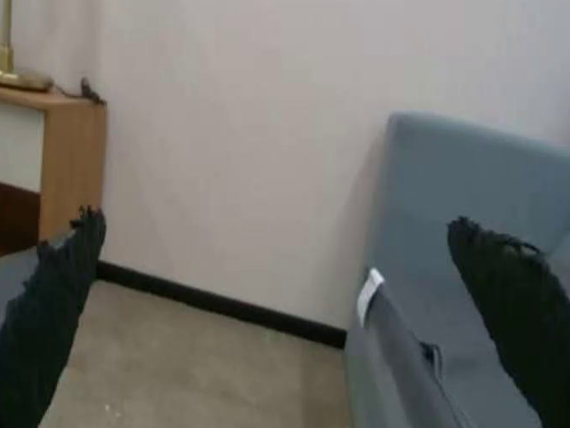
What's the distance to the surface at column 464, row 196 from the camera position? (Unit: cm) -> Depth: 108.2 centimetres.
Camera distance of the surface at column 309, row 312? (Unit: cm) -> Roughly 131.4 centimetres from the viewpoint.
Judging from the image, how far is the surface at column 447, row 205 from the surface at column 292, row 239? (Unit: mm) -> About 441 millimetres apart.
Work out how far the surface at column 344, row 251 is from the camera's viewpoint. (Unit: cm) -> Depth: 128.5 centimetres.
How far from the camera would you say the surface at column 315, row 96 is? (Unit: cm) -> Roughly 121.9 centimetres from the viewpoint.
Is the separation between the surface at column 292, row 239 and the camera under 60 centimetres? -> No.
